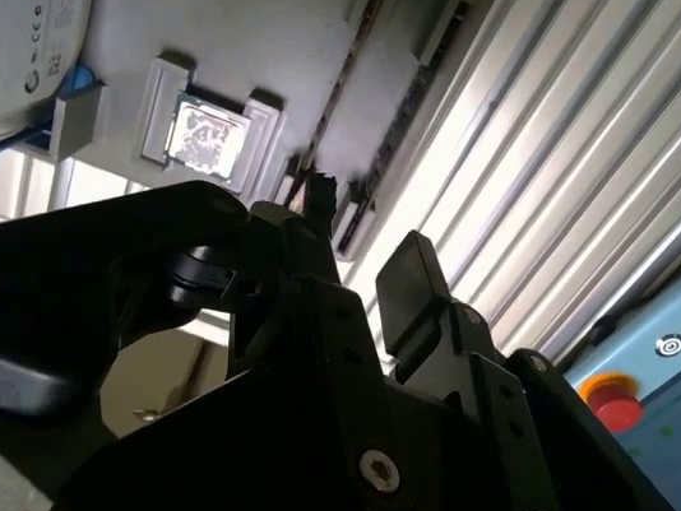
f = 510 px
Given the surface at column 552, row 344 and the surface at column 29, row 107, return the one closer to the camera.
surface at column 29, row 107
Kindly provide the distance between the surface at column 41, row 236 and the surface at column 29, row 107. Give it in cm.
17.7
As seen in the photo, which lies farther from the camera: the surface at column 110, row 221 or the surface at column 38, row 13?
surface at column 38, row 13
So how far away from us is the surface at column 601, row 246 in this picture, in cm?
30.3
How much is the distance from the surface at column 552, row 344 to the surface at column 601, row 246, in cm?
7.9
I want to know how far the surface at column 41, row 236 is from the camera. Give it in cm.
7.8
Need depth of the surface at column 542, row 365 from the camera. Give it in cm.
11.2
